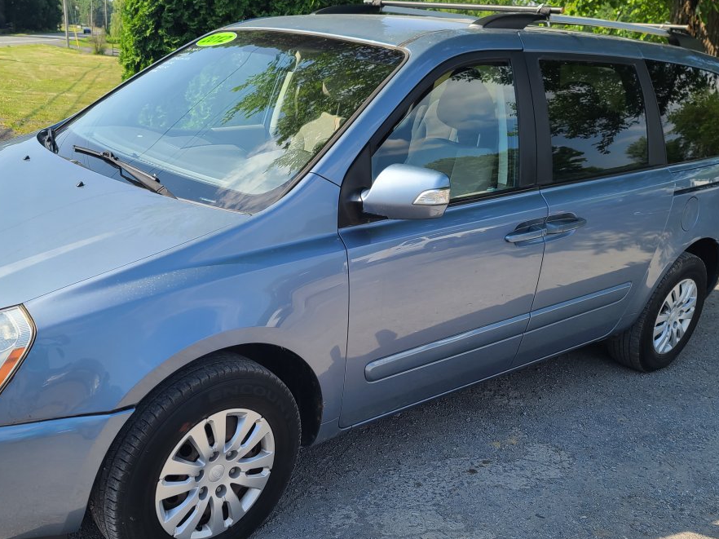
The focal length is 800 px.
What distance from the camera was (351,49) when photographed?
338 cm

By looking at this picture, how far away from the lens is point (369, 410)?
10.5 ft

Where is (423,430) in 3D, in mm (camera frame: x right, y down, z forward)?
(305, 775, 3867)

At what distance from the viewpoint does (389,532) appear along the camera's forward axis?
3.06m

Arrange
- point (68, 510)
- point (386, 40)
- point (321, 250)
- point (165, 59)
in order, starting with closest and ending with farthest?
1. point (68, 510)
2. point (321, 250)
3. point (386, 40)
4. point (165, 59)

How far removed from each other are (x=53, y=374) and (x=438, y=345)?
5.35 ft

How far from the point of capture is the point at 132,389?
2.32m

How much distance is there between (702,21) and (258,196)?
275 inches

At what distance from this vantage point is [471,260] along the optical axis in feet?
10.8

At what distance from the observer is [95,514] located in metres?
2.48

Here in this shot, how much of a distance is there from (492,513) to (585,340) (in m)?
1.32

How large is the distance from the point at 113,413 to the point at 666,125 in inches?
133

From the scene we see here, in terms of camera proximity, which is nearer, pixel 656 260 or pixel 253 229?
pixel 253 229

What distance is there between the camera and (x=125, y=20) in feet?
29.2

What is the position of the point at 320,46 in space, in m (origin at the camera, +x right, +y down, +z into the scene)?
(-0.17, -0.96, 3.49)

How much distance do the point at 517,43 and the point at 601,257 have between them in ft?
3.65

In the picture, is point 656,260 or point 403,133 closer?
point 403,133

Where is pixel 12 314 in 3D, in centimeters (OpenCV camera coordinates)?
(-99, 13, 222)

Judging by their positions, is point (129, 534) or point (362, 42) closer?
point (129, 534)

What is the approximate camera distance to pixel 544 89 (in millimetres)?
3674

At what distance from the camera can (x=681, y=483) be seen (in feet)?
12.1

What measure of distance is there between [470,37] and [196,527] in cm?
221

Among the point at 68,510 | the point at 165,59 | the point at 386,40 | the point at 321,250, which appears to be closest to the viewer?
the point at 68,510
